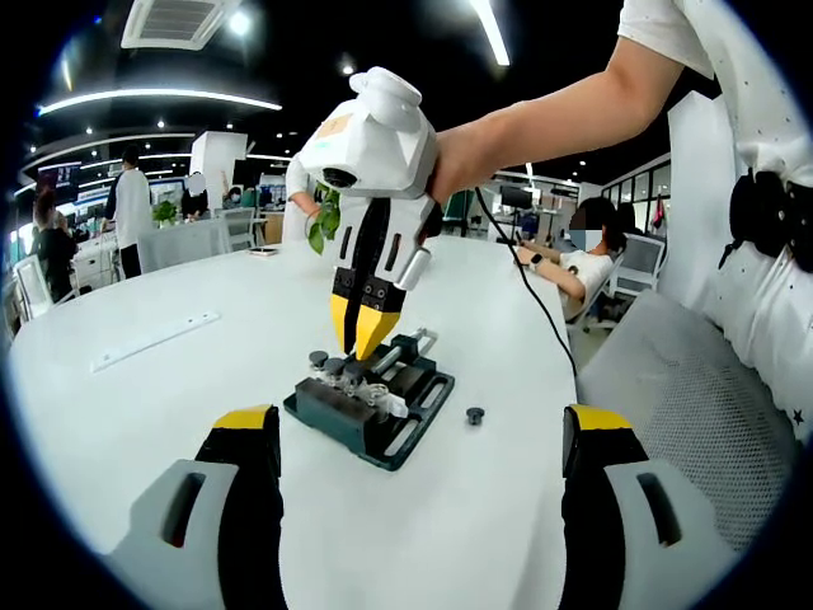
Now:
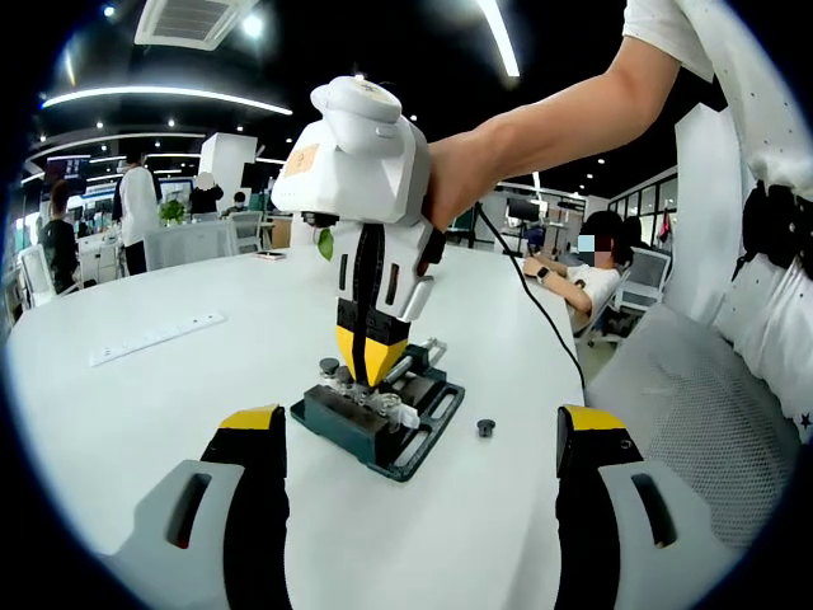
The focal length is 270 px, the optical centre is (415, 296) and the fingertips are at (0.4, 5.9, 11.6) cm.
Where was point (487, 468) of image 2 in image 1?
[478, 457]
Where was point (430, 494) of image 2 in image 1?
[421, 484]
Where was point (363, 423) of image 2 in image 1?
[352, 414]
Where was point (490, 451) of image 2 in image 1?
[481, 439]
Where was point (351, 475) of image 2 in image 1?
[341, 466]
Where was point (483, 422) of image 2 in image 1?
[472, 410]
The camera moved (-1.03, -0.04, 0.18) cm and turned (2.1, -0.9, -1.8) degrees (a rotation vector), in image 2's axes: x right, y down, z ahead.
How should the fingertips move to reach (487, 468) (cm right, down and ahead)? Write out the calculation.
Match in image 1: (478, 457)
Lens distortion: too large to triangulate
Depth by eye ≈ 20.5 cm
Right of the camera ≈ 6.6 cm
Down from the camera ≈ 15.9 cm
Offset = (right, down, depth) − fingertips = (6.6, 15.9, 20.5) − (0.4, 5.9, 11.6) = (6.2, 10.0, 8.9) cm
Between the fingers? no
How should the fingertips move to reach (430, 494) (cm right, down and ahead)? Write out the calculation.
Match in image 1: (421, 484)
Lens distortion: too large to triangulate
Depth by eye ≈ 17.5 cm
Right of the camera ≈ 1.2 cm
Down from the camera ≈ 16.2 cm
Offset = (right, down, depth) − fingertips = (1.2, 16.2, 17.5) − (0.4, 5.9, 11.6) = (0.8, 10.3, 5.9) cm
Between the fingers? no
